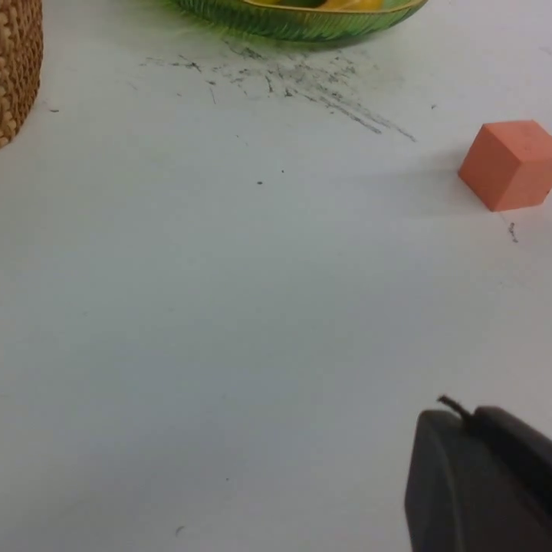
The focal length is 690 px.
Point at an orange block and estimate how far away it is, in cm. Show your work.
Location: (516, 159)
Opposite edges: (486, 205), (538, 124)
Span in pixels = sqrt((538 - 486)^2 + (205 - 124)^2) = 96 px
Real span ≈ 5.2 cm
Depth = focal length * real span / span in pixels = 690 * 5.2 / 96 = 37.4 cm
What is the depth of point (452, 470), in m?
0.092
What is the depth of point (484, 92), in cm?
51.2
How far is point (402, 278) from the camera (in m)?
0.344
